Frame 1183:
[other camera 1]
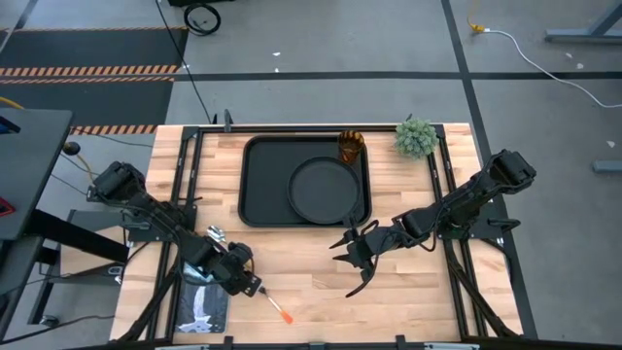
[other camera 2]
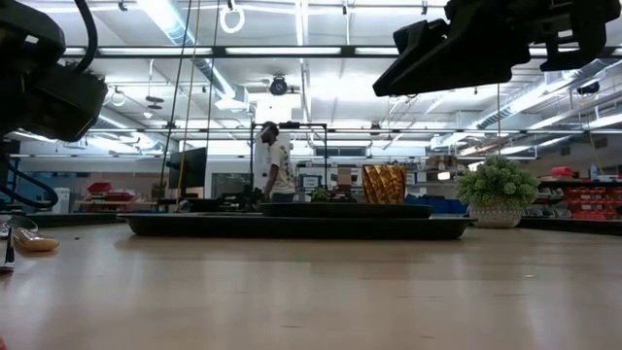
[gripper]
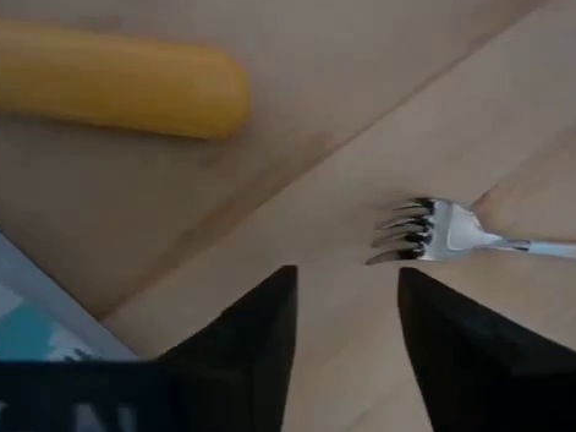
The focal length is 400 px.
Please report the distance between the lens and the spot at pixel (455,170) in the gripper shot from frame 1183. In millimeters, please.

Close to 142 millimetres.

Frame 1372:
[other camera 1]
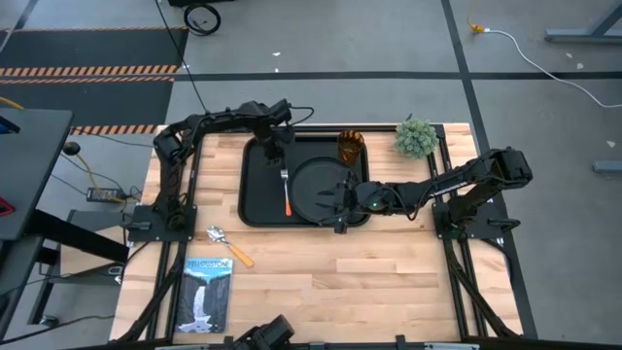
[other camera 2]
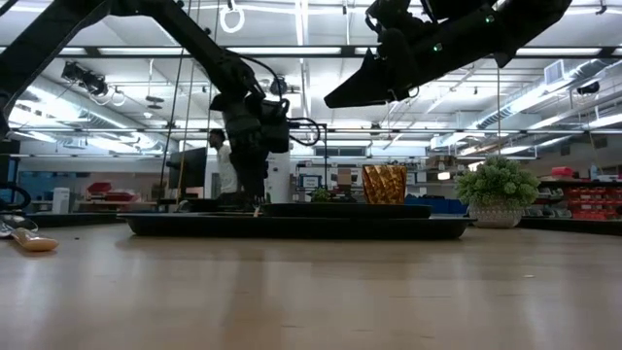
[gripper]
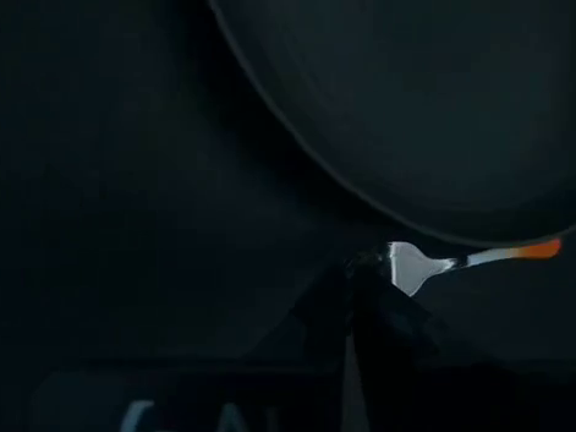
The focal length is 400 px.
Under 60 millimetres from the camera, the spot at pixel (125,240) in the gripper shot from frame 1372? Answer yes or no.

No.

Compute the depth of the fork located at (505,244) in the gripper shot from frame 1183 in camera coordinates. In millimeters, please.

The fork located at (505,244) in the gripper shot from frame 1183 sits about 171 millimetres away.

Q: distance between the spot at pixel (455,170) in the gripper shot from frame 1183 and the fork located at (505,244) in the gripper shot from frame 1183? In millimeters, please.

Roughly 55 millimetres in a straight line.

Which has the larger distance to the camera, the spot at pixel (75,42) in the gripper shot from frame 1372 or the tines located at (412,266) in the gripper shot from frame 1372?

The tines located at (412,266) in the gripper shot from frame 1372, by depth.

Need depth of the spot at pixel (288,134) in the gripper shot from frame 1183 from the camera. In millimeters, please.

I'd estimate 113 millimetres.

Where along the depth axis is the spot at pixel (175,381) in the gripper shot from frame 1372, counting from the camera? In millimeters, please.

Roughly 35 millimetres.

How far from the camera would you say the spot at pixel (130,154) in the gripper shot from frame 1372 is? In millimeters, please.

Roughly 131 millimetres from the viewpoint.

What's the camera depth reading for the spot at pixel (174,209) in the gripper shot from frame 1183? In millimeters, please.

The depth is 106 millimetres.

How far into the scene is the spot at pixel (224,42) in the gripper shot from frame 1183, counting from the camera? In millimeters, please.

Roughly 99 millimetres.

